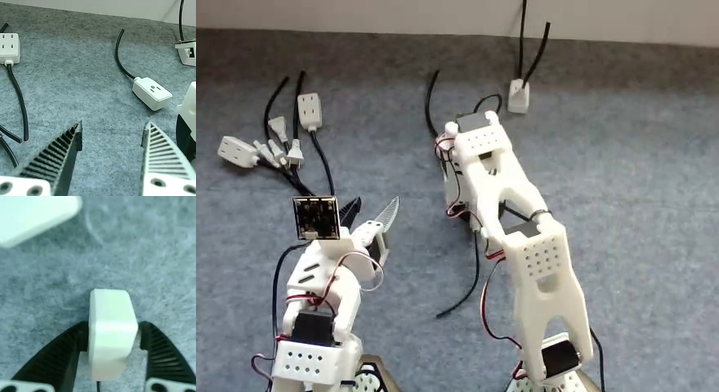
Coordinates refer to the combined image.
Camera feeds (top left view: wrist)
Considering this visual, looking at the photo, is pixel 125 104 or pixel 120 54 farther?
pixel 120 54

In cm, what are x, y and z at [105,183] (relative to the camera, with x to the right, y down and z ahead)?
(0.8, 8.5, 18.3)

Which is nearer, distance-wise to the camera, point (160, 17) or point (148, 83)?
point (148, 83)

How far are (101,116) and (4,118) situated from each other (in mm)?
114

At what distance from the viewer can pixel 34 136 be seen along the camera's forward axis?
0.661ft

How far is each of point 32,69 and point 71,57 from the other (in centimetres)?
6.6

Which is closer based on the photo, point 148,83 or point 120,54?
point 148,83

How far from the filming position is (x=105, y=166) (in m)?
0.194

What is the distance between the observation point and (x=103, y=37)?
354 millimetres

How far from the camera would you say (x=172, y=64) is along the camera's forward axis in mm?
334

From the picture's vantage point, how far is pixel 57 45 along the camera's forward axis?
315 mm

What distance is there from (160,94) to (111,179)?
123 millimetres

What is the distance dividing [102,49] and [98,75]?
7.1 cm

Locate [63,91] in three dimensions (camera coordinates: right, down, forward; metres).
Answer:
(-0.047, -0.009, 0.250)

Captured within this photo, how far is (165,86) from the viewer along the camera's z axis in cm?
29.2

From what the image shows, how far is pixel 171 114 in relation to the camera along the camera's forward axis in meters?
0.255

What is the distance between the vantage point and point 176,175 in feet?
0.274

